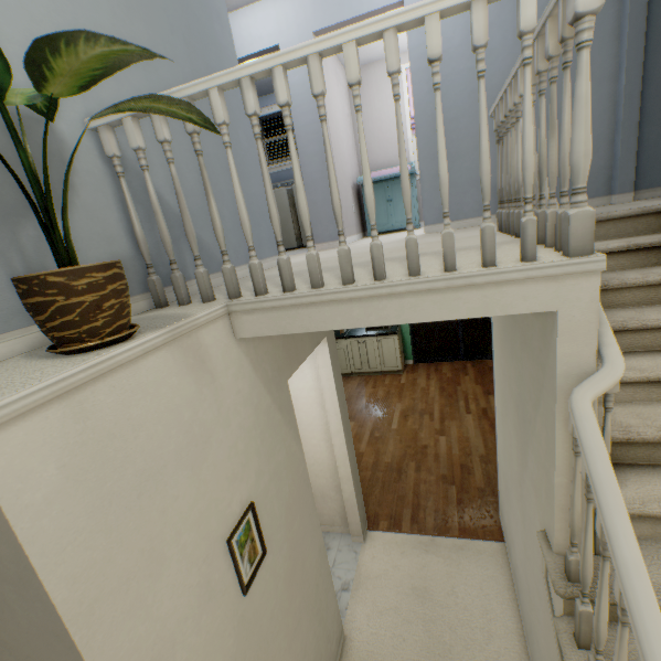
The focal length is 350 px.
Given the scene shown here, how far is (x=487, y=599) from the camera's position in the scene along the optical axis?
267 centimetres

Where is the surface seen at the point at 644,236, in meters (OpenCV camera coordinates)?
(2.07, -0.61, 2.31)

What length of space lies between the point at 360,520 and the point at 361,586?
514mm

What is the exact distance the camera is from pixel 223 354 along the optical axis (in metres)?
1.49

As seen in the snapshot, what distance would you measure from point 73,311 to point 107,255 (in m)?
0.66

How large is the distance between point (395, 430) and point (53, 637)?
4.55 m

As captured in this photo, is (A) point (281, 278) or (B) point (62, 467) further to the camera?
(A) point (281, 278)

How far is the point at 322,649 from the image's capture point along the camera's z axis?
2.21m

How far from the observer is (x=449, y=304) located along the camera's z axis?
1.28 metres

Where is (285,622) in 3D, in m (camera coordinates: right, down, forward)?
(-0.23, 1.50, 1.78)

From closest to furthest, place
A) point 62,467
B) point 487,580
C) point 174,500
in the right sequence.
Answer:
point 62,467 < point 174,500 < point 487,580

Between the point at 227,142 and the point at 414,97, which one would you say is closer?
the point at 227,142

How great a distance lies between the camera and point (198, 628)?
121 cm

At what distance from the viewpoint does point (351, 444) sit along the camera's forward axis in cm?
322

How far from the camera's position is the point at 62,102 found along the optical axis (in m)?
1.39

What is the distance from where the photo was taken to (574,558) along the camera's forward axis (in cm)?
132

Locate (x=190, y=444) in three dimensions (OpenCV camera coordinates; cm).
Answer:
(-50, 41, 126)

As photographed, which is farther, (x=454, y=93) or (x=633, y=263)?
(x=454, y=93)

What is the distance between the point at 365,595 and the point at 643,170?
176 inches

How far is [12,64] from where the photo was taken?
1.24m

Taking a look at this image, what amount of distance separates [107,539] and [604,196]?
4.39 metres

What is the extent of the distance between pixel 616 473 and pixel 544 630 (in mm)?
915

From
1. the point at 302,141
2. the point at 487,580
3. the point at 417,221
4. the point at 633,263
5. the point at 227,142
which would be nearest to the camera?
the point at 227,142
